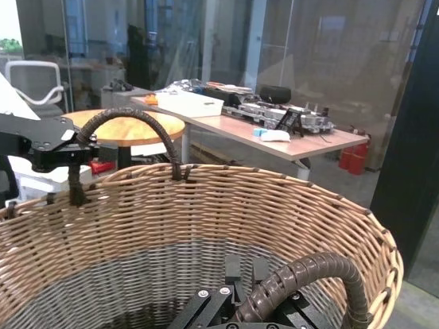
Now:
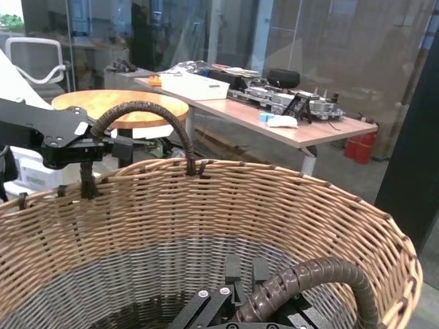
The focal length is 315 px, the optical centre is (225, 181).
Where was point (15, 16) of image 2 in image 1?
[13, 40]
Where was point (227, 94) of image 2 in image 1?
[221, 110]
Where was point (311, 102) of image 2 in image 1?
[302, 117]
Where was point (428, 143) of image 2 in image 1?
[416, 152]
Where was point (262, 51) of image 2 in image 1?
[254, 68]
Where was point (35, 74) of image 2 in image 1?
[34, 95]
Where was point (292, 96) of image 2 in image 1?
[284, 111]
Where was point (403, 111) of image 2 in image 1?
[392, 122]
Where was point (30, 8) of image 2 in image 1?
[28, 32]
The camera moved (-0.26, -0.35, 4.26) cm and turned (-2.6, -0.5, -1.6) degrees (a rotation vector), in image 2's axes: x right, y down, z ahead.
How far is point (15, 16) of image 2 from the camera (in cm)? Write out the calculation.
Match in image 1: (13, 40)
Lens distortion: small
With the camera's turn undone = (13, 40) rotated by (2.6, 0.5, 1.6) degrees = (17, 17)
Parallax in x = 17 - 15 = 2 px, too small to triangulate
Depth ~ 311.5 cm
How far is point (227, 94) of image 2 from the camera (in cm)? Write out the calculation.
Match in image 1: (221, 110)
Lens distortion: small
With the camera's turn undone = (221, 110) rotated by (2.6, 0.5, 1.6) degrees = (226, 95)
Parallax in x = 226 - 227 = -1 px, too small to triangulate
Depth ~ 181.7 cm
